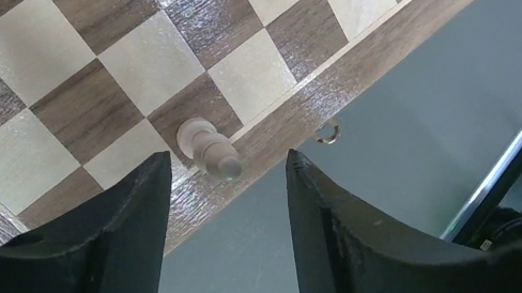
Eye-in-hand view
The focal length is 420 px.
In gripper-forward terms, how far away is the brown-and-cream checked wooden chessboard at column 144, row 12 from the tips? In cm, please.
4.7
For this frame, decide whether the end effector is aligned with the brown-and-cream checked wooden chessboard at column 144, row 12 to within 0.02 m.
no
